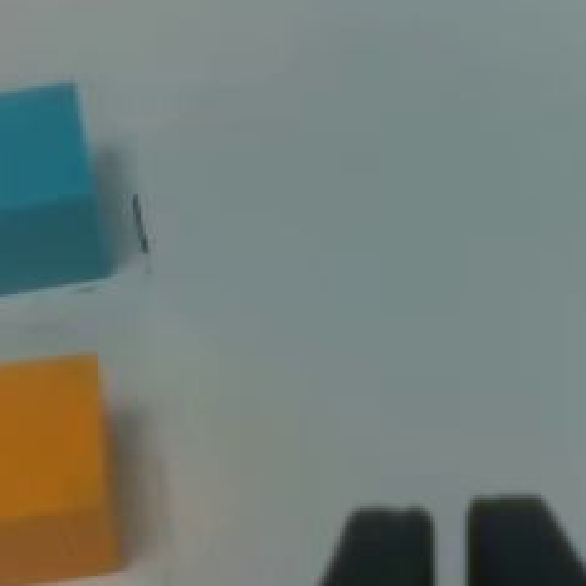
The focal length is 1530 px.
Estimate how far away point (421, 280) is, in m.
0.437
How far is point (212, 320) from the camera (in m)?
0.427
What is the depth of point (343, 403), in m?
0.411
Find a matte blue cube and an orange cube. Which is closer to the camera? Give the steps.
Matte blue cube: at (13, 174), depth ~ 40.4 cm
Orange cube: at (18, 509), depth ~ 34.9 cm
Depths: 34.9 < 40.4
Answer: orange cube
